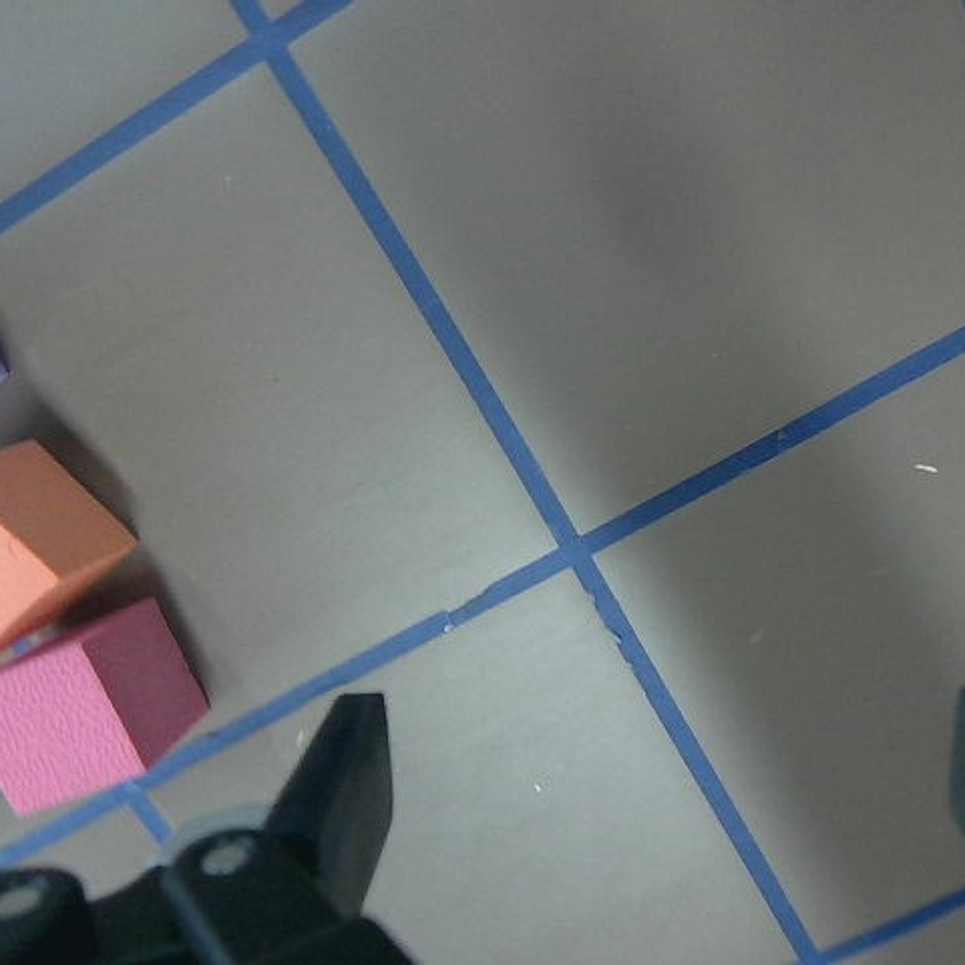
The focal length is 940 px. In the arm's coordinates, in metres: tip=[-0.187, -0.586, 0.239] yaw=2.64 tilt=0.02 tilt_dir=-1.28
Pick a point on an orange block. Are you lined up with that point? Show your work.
Orange block: at (29, 541)
Spot straight below the gripper: (648, 459)
Error right in the image ≈ -0.237 m
Error up in the image ≈ -0.021 m
Image right, in the arm's axes = (cos(yaw), sin(yaw)) = (cos(2.64), sin(2.64)) = (-0.877, 0.481)
Image up, in the arm's axes = (-sin(yaw), cos(yaw)) = (-0.481, -0.877)
Move = error right * image right + error up * image up = -0.237 * (-0.877, 0.481) + (-0.021) * (-0.481, -0.877) = (0.218, -0.096) m
New position = tip + move = (-0.187, -0.586) + (0.218, -0.096) = (0.031, -0.682) m
Length of the move = sqrt(0.218^2 + (-0.096)^2) = 0.238 m
Lined up (within 0.02 m)? 0.238 >= 0.02, so no
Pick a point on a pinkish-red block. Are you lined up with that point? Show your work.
Pinkish-red block: at (73, 718)
Spot straight below the gripper: (648, 459)
Error right in the image ≈ -0.227 m
Error up in the image ≈ -0.091 m
Image right, in the arm's axes = (cos(yaw), sin(yaw)) = (cos(2.64), sin(2.64)) = (-0.877, 0.481)
Image up, in the arm's axes = (-sin(yaw), cos(yaw)) = (-0.481, -0.877)
Move = error right * image right + error up * image up = -0.227 * (-0.877, 0.481) + (-0.091) * (-0.481, -0.877) = (0.243, -0.029) m
New position = tip + move = (-0.187, -0.586) + (0.243, -0.029) = (0.056, -0.615) m
Length of the move = sqrt(0.243^2 + (-0.029)^2) = 0.245 m
Lined up (within 0.02 m)? 0.245 >= 0.02, so no
